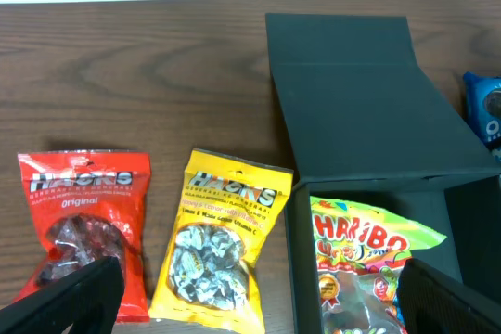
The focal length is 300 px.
Q: Approaching the yellow packet located at <236, 191> to sweep it apart from the Haribo packet located at <366, 239>: come at it from the right or left, in camera terms? Format: JSON
A: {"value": "right"}
Q: From the camera's view, which side of the Haribo packet located at <366, 239> should I push, right or left, to slide it away from the yellow packet located at <236, 191>? Format: JSON
A: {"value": "left"}
